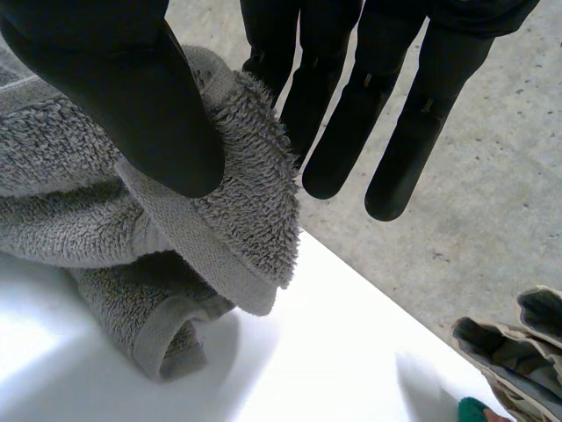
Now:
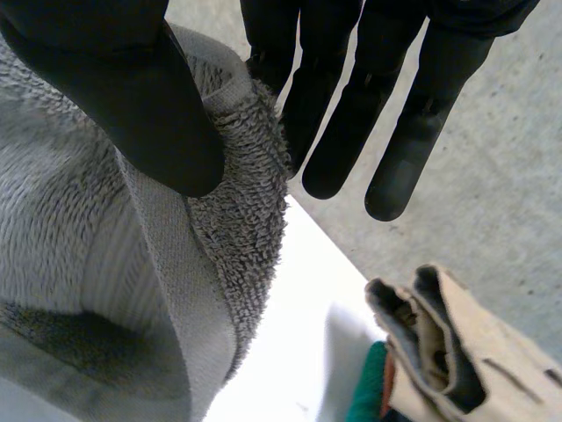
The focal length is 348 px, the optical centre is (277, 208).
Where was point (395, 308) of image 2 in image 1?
[492, 351]
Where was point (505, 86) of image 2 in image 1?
[530, 81]
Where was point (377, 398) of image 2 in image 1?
out of view
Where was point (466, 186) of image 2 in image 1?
[511, 195]
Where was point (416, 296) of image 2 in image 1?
[535, 334]
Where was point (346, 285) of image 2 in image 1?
[401, 330]
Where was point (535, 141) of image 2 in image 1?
out of view
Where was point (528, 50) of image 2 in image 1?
[547, 40]
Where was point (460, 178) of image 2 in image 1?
[502, 186]
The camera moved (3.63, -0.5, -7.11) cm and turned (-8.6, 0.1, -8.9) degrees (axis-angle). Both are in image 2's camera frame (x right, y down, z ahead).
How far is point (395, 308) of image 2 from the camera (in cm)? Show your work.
In image 1: (492, 351)
Lens distortion: small
Without the rotation = (492, 351) rotated by (8.6, -0.1, 8.9) degrees = (460, 322)
Shift in x = 460 - 395 = 65 px
Pixels from centre = 460 - 277 = 183 px
Depth = (focal length * move right - pixels from centre * move ahead) / shift = (348 * 3.63 - 183 * (-7.11)) / 65 = (1263.24 - (-1301.13)) / 65 = 2564.37 / 65 = 39.5 cm
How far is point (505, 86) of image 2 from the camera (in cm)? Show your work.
In image 1: (530, 81)
Lens distortion: small
Without the rotation = (530, 81) rotated by (8.6, -0.1, 8.9) degrees = (566, 63)
Shift in x = 566 - 505 = 61 px
Pixels from centre = 566 - 277 = 289 px
Depth = (focal length * move right - pixels from centre * move ahead) / shift = (348 * 3.63 - 289 * (-7.11)) / 61 = (1263.24 - (-2054.79)) / 61 = 3318.03 / 61 = 54.4 cm
